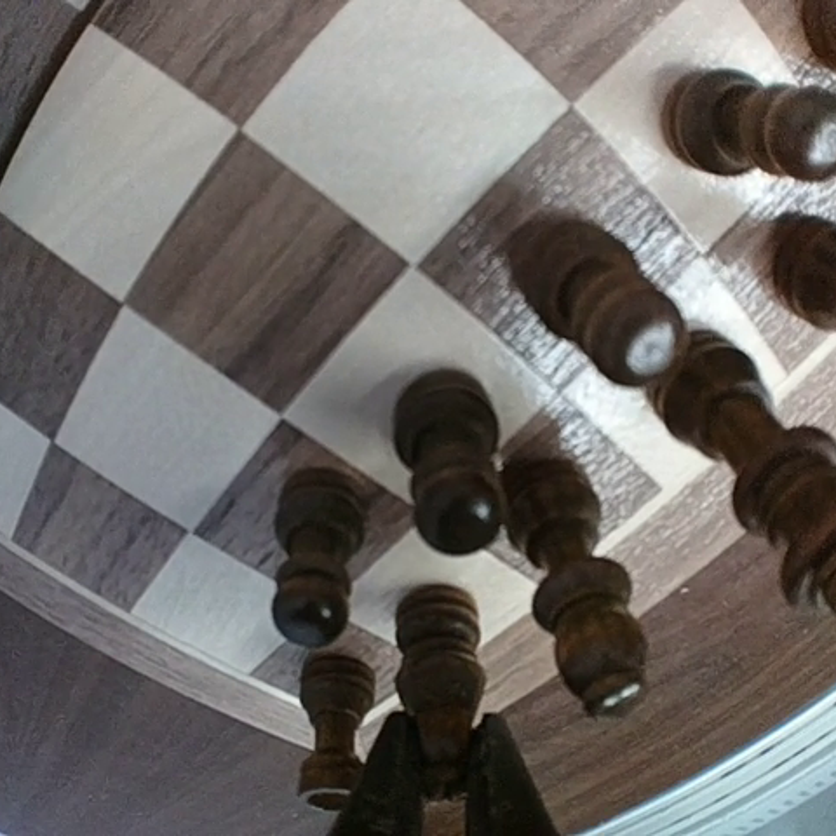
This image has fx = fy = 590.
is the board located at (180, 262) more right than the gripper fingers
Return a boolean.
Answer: False
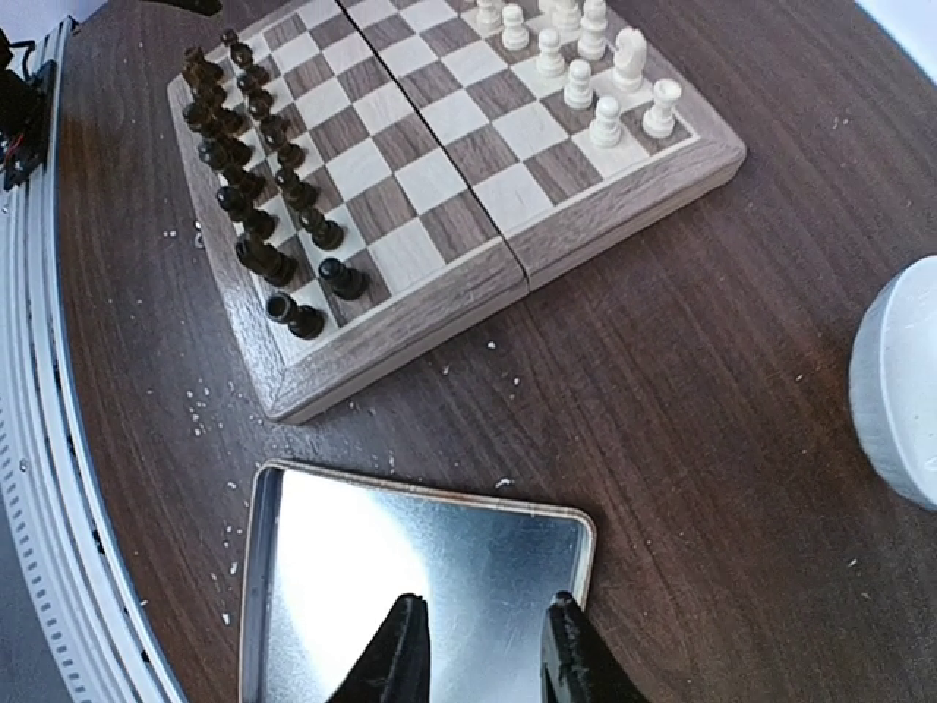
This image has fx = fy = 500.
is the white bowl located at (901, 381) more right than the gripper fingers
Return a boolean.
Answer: True
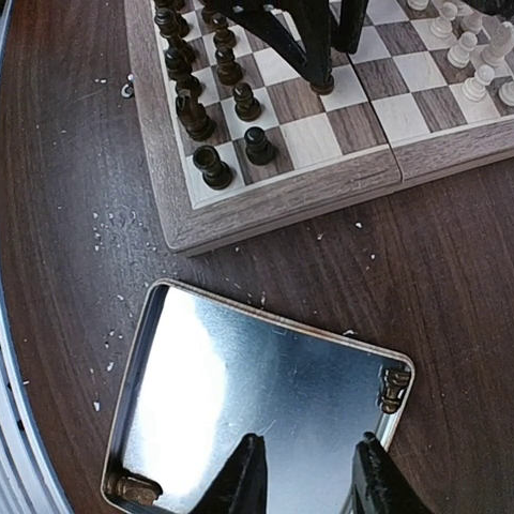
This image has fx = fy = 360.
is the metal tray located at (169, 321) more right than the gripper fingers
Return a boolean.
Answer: False
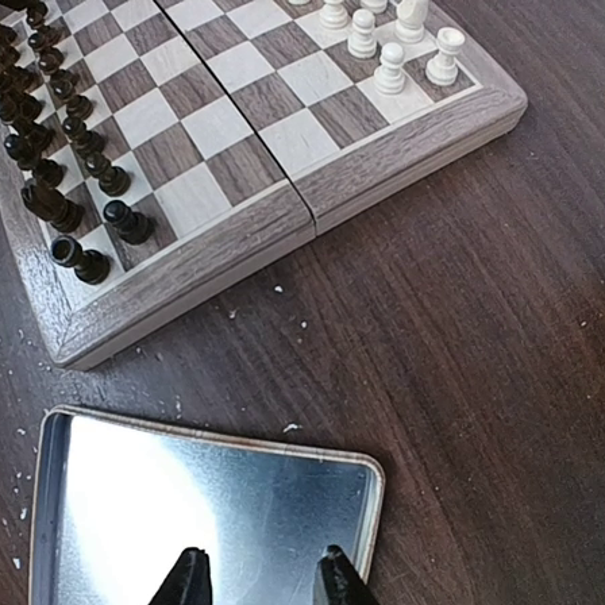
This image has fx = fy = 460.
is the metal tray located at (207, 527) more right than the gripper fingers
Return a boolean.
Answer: False
